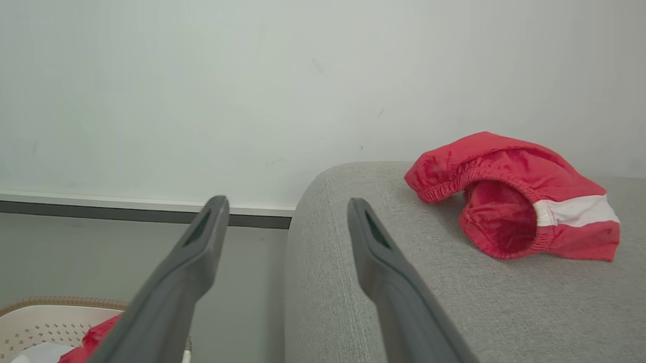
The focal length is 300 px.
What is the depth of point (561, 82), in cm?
63.2
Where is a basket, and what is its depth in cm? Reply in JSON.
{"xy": [48, 318], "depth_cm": 43.9}
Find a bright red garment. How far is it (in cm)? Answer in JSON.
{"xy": [538, 211], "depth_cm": 24.0}
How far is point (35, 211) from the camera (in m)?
0.781
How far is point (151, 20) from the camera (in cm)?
56.2
